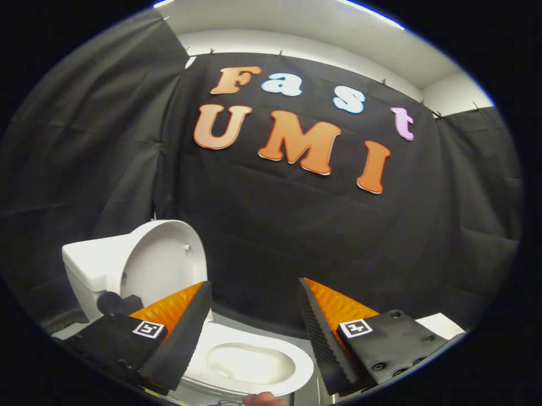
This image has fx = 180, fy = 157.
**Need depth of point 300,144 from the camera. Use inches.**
That's 41.4 in.

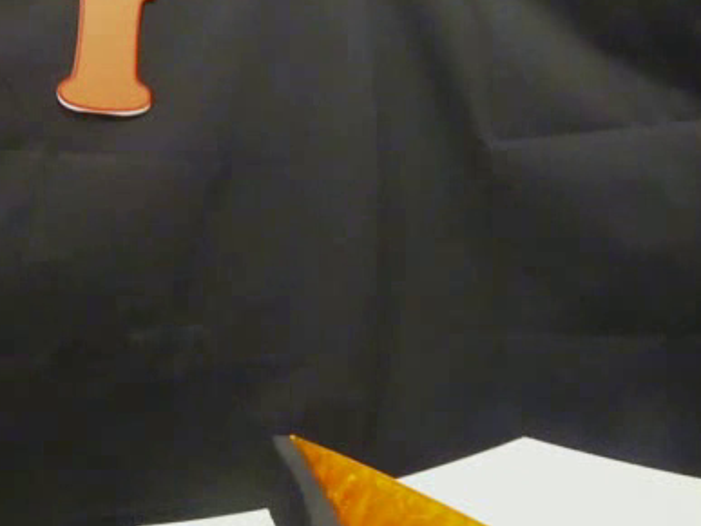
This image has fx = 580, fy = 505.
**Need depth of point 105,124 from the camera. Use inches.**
That's 41.5 in.

